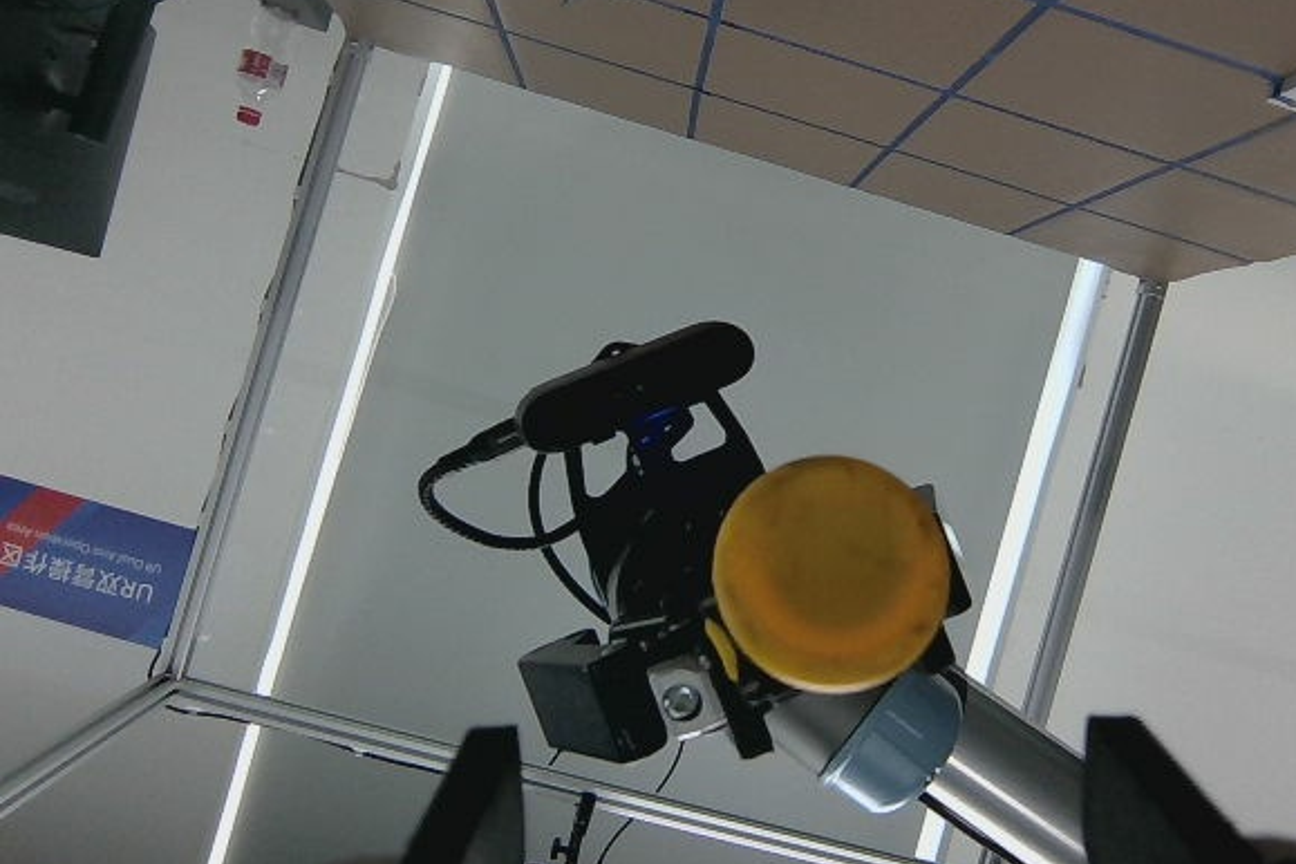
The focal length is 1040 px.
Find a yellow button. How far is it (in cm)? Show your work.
Location: (833, 567)
Edges: (831, 457), (831, 692)
Apparent size = 692 − 457 = 235 px
Actual size ≈ 3.8 cm
Distance = focal length × actual size ÷ apparent size = 1040 × 3.8 ÷ 235 = 16.8 cm
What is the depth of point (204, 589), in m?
1.408
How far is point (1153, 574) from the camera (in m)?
2.735
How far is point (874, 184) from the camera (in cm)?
142.4
